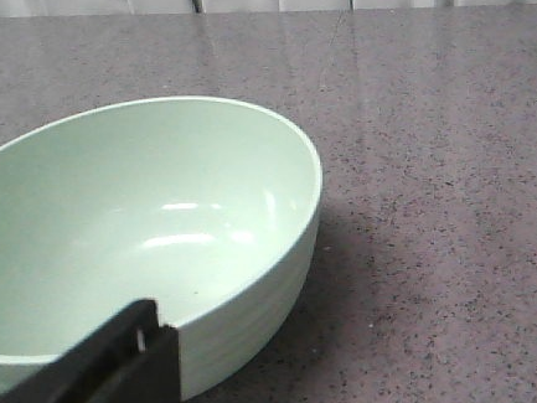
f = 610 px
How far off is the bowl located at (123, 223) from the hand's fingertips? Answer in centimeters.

Looks like 31.1 cm.

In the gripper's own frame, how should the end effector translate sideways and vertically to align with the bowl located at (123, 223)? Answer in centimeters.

It's 15.1 cm left and 9.7 cm down.

